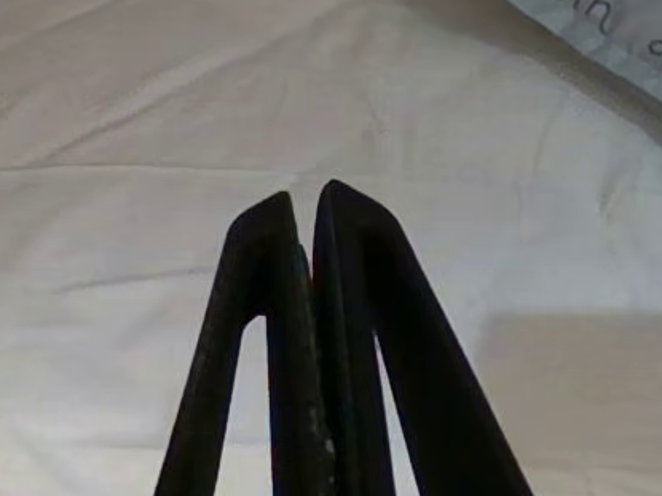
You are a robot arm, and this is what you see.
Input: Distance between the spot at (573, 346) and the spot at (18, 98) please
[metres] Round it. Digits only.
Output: 0.33
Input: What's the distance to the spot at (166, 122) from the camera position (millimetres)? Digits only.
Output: 554
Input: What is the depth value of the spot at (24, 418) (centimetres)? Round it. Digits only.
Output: 44
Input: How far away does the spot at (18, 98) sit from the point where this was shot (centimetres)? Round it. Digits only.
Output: 57
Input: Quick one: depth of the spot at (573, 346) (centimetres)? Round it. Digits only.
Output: 47
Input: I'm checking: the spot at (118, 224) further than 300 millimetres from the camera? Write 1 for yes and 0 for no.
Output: 1
